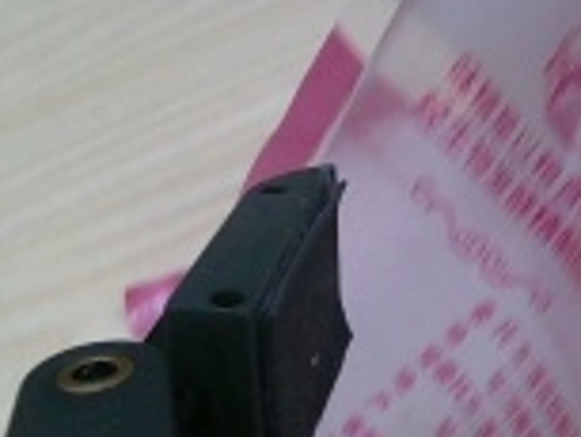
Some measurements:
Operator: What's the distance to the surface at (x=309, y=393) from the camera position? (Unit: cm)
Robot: 9.1 cm.
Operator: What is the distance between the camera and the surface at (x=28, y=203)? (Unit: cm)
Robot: 25.1 cm.
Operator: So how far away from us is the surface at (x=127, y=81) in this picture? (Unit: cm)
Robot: 28.9 cm.
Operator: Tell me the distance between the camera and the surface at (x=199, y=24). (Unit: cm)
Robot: 31.2 cm.
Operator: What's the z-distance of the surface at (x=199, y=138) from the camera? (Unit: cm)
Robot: 26.5 cm.
